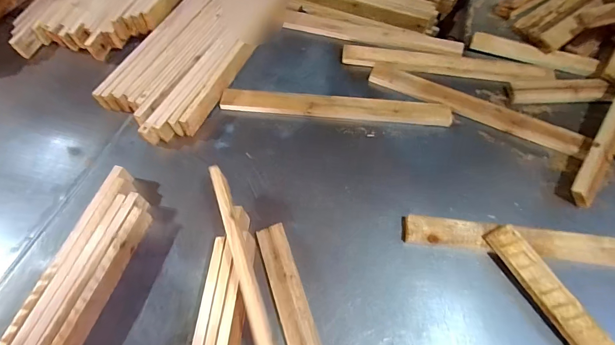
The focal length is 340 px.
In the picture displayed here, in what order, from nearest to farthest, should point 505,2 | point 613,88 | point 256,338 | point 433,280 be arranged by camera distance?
point 256,338 < point 433,280 < point 613,88 < point 505,2

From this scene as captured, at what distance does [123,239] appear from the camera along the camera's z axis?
563 millimetres

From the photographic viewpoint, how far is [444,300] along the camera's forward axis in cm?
56.6

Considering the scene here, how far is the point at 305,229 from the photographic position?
2.069 ft

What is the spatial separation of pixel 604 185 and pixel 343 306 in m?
0.585

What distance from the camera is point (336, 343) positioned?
53.7 cm

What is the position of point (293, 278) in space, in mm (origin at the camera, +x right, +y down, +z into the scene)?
(-24, 177, 564)

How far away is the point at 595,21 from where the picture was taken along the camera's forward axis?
33.54 inches

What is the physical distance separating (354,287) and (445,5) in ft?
3.125

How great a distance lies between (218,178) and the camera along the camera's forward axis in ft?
1.862

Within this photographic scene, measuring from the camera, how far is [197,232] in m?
0.621

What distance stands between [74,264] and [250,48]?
0.574 meters

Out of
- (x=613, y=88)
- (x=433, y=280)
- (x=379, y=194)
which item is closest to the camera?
(x=433, y=280)

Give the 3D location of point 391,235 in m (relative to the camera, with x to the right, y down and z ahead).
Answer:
(0.153, 0.114, 0.620)

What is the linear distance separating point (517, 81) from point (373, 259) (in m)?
0.586

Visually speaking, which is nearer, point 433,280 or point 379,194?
point 433,280

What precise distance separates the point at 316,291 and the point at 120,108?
576mm

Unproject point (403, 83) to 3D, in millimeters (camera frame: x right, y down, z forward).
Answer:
(222, -207, 789)

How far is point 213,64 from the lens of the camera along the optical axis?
774mm

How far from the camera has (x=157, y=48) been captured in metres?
0.794

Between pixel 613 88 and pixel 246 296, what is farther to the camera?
pixel 613 88

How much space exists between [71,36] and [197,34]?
0.306 metres

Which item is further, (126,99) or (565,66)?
(565,66)
